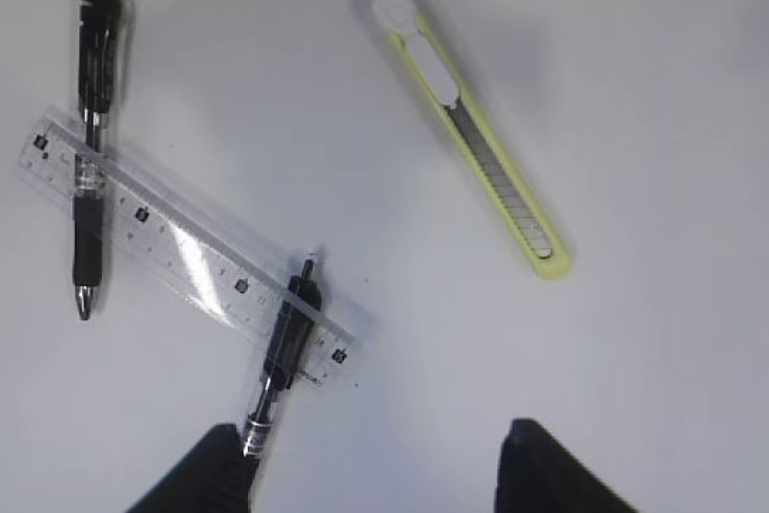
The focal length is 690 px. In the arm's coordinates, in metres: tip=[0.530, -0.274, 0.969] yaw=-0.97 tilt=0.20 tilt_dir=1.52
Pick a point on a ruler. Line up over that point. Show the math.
Ruler: at (146, 223)
Spot straight below the gripper: (424, 231)
Gap right in the image ~ -0.113 m
Gap up in the image ~ 0.003 m
Image right, in the arm's axes = (cos(yaw), sin(yaw)) = (cos(-0.97), sin(-0.97)) = (0.565, -0.825)
Image up, in the arm's axes = (-sin(yaw), cos(yaw)) = (0.825, 0.565)
Move = gap right * image right + gap up * image up = -0.113 * (0.565, -0.825) + 0.003 * (0.825, 0.565) = (-0.061, 0.095) m
Goal = tip + move = (0.530, -0.274) + (-0.061, 0.095) = (0.469, -0.179) m
Length of the move = sqrt((-0.061)**2 + 0.095**2) = 0.113 m
Lined up before moving (within 0.02 m)? 0.113 >= 0.02, so no
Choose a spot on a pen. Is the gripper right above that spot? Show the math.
Pen: at (98, 24)
Spot straight below the gripper: (424, 231)
Gap right in the image ~ -0.129 m
Gap up in the image ~ 0.079 m
Image right, in the arm's axes = (cos(yaw), sin(yaw)) = (cos(-0.97), sin(-0.97)) = (0.565, -0.825)
Image up, in the arm's axes = (-sin(yaw), cos(yaw)) = (0.825, 0.565)
Move = gap right * image right + gap up * image up = -0.129 * (0.565, -0.825) + 0.079 * (0.825, 0.565) = (-0.008, 0.151) m
Goal = tip + move = (0.530, -0.274) + (-0.008, 0.151) = (0.522, -0.123) m
Length of the move = sqrt((-0.008)**2 + 0.151**2) = 0.151 m
Lined up (within 0.02 m)? 0.151 >= 0.02, so no
